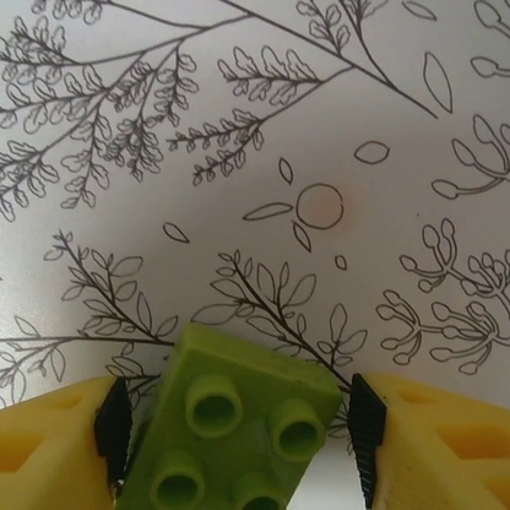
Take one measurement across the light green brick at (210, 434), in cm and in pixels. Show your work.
Physical size ≈ 3.1 cm
Edges: (151, 414), (307, 467)
Size in the image = √((307 − 151)² + (467 − 414)²) = 165 px
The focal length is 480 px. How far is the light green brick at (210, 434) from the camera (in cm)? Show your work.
Distance = focal length × physical size / size in the image = 480 × 3.1 / 165 = 9.0 cm
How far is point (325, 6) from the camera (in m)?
0.085
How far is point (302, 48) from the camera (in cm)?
8.6
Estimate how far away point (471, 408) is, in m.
0.074
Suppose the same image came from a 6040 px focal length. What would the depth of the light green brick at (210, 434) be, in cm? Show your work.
Distance = focal length × physical size / size in the image = 6040 × 3.1 / 165 = 113.5 cm
